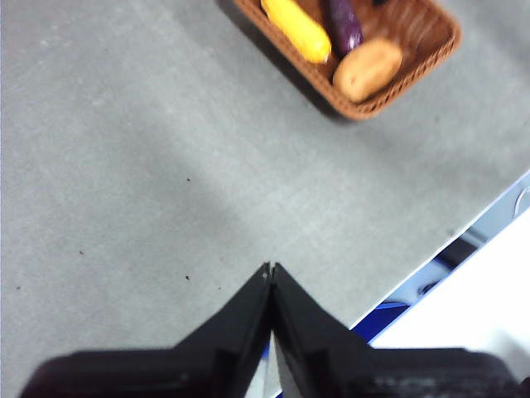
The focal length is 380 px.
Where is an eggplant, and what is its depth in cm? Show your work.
Position in the image: (344, 25)
Opposite edges: (330, 29), (358, 22)
Apparent span = sqrt((358 - 330)^2 + (29 - 22)^2) = 29 px
Actual span: about 4.0 cm
Depth = focal length * actual span / apparent span = 380 * 4.0 / 29 = 52.4 cm
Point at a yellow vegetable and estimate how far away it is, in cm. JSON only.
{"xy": [308, 36], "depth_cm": 48.2}
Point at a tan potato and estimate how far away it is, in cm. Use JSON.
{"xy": [368, 66], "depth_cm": 47.0}
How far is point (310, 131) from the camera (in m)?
0.494
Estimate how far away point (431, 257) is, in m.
0.440
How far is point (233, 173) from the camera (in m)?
0.468
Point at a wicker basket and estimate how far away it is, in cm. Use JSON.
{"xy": [426, 33], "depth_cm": 48.5}
